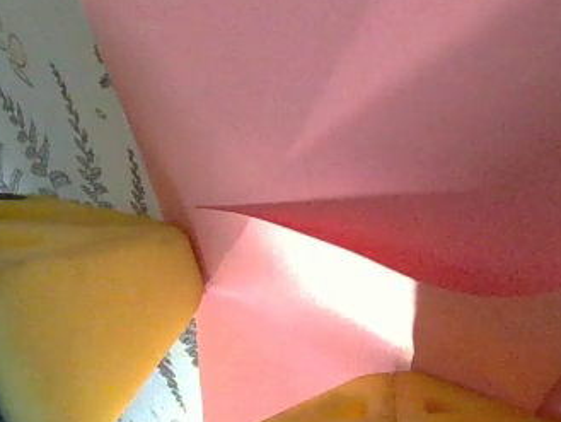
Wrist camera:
The z-distance from the camera to the spot at pixel (198, 291) is 4.8 inches.
The distance from the camera to the spot at pixel (104, 342) is 4.1 inches.
From the spot at pixel (311, 325) to the spot at pixel (198, 291) it is 1.0 inches.
From the lens, the spot at pixel (63, 390) is about 3.9 inches away.
From the lens, the spot at pixel (381, 216) is about 3.3 inches away.
The estimated depth of the spot at pixel (237, 310) from the camera is 4.7 inches.
The camera's distance to the spot at pixel (195, 58) comes out to 4.0 inches.
From where the picture was taken, the spot at pixel (311, 325) is about 4.1 inches away.
